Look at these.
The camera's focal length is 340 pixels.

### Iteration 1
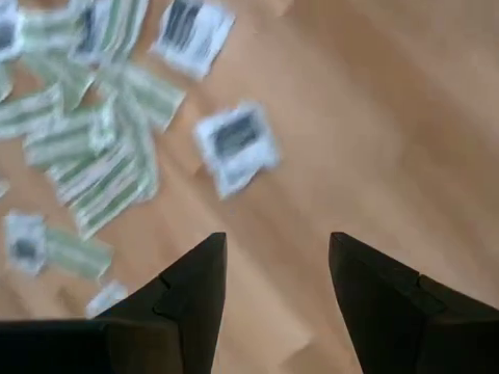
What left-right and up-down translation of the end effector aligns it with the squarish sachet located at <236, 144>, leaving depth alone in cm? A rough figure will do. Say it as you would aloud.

two centimetres to the left; zero centimetres up


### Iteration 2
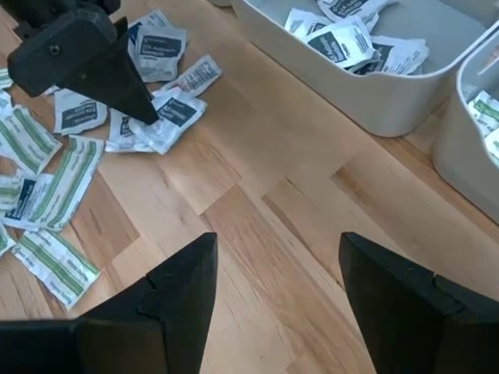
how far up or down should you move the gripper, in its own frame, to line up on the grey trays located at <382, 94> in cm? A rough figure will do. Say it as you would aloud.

four centimetres up

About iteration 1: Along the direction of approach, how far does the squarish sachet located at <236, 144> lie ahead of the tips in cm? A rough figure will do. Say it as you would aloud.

thirteen centimetres

